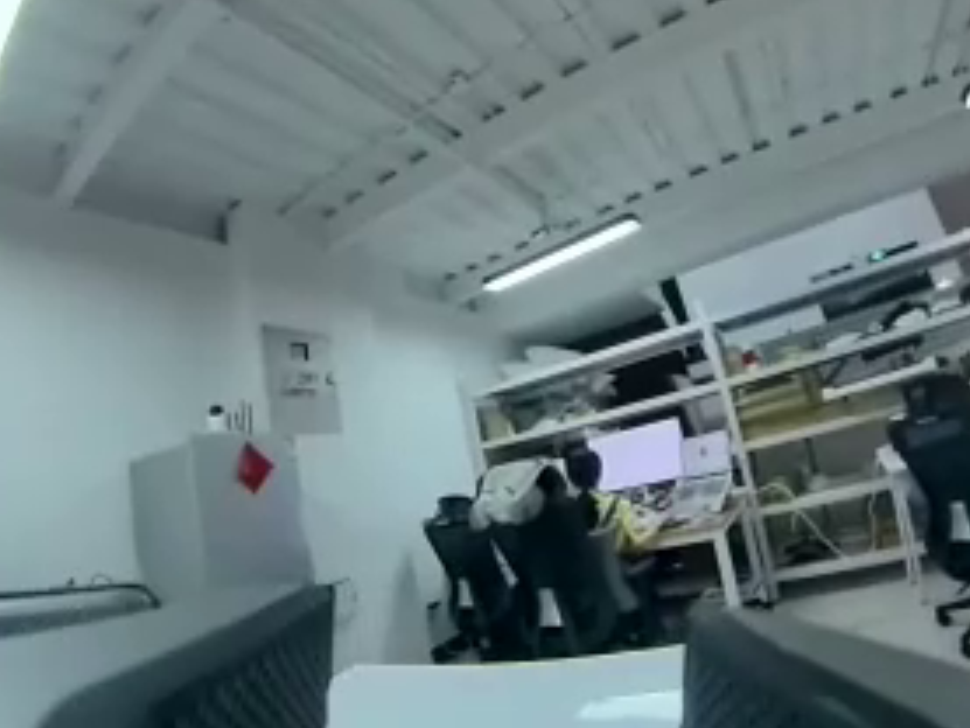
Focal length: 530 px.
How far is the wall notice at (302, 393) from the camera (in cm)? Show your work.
Actual size ≈ 60.8 cm
Edges: (296, 331), (306, 432)
Apparent size = √((306 − 296)² + (432 − 331)²) = 101 px
Depth = focal length × actual size / apparent size = 530 × 60.8 / 101 = 319.0 cm
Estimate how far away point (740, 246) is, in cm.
377.2
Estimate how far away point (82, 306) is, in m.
2.211
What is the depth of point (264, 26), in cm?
199.7
